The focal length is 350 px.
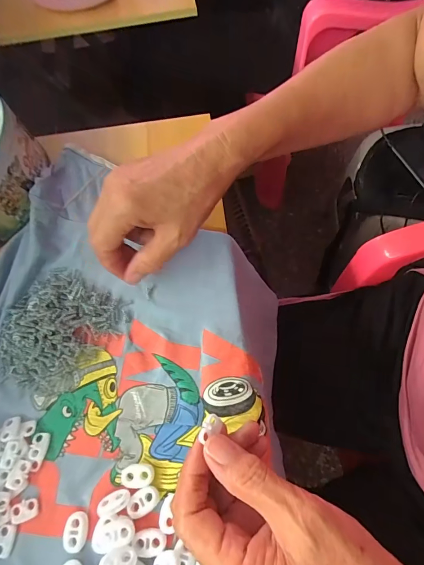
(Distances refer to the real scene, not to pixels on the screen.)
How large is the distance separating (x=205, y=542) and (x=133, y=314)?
0.588 ft

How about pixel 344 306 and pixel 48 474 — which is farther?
pixel 344 306

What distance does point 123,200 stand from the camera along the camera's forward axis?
0.253 meters

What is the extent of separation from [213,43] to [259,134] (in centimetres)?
62.7

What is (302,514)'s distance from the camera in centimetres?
17.9

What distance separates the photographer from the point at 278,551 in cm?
17.8

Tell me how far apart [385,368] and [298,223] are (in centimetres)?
64.5

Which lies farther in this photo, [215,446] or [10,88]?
[10,88]

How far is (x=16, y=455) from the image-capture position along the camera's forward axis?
0.270m

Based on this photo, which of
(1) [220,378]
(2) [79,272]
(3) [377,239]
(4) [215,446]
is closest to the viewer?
(4) [215,446]

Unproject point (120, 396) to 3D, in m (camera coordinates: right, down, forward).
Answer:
(-0.072, 0.090, 0.286)

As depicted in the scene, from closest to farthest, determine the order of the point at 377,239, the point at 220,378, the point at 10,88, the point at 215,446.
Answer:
1. the point at 215,446
2. the point at 220,378
3. the point at 377,239
4. the point at 10,88

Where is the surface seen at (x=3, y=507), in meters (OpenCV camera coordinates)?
(-0.144, 0.156, 0.258)

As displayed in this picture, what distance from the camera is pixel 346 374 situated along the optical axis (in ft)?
1.292

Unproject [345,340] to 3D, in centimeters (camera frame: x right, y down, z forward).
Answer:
(15.4, 6.7, 40.0)

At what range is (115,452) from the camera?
0.269m

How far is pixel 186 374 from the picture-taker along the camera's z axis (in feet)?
0.939

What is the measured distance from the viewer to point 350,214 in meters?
0.656

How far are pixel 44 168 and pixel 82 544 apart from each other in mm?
338

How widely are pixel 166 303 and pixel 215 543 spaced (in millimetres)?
180

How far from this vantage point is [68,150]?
394mm

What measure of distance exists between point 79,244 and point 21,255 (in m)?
0.050
